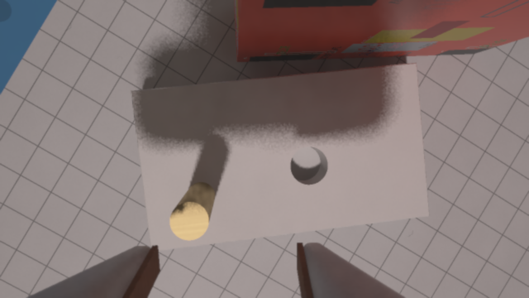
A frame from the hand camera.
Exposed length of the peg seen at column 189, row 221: 0.045 meters
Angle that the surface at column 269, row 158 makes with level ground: 0 deg
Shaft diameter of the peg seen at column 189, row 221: 0.011 meters
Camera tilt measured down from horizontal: 85 deg
